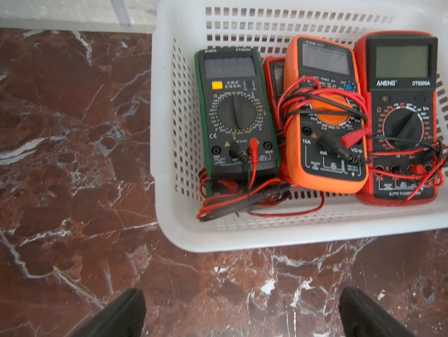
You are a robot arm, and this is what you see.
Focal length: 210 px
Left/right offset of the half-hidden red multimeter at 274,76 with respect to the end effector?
Right: 4.5 centimetres.
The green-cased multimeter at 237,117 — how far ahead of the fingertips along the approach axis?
16.7 centimetres.
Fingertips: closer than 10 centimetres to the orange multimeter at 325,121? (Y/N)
N.
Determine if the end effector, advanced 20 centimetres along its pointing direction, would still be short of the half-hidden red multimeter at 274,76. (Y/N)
Y.
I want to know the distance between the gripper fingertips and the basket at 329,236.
11.8 centimetres.
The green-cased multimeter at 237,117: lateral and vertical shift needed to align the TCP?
Left: 0.5 centimetres, then up: 4.6 centimetres.
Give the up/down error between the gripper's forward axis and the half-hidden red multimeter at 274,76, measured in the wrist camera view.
Up: 8.2 centimetres.
